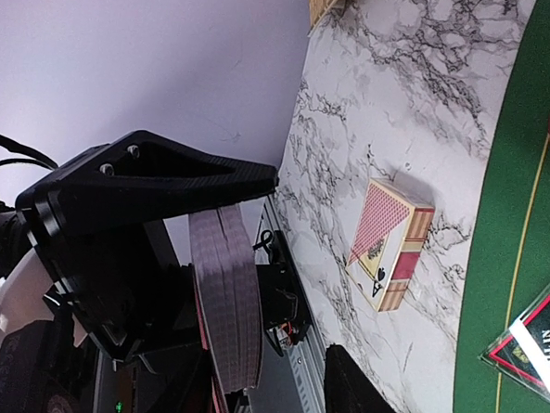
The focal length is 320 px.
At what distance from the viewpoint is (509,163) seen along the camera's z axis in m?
0.145

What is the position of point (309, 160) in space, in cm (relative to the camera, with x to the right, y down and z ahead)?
(4.8, -6.5, 44.5)

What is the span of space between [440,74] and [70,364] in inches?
10.62

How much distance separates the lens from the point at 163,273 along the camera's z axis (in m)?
0.163

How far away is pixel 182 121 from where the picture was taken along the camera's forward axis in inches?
20.96

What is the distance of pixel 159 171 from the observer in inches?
5.44

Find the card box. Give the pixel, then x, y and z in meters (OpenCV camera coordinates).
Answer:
[390,245], at (0.086, 0.029, 0.227)

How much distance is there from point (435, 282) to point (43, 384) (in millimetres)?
226

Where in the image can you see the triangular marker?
(533, 342)

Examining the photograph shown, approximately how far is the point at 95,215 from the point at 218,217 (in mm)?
44

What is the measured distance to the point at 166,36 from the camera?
1.444 ft

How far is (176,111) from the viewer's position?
20.46 inches

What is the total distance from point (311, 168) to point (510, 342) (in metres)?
0.344

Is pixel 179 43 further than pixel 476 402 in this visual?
Yes

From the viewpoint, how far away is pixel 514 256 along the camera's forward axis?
0.456 ft

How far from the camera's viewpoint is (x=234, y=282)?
83mm

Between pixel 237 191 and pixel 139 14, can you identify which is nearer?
pixel 237 191

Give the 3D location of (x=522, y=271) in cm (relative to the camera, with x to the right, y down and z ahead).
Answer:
(13.2, 3.5, 13.3)
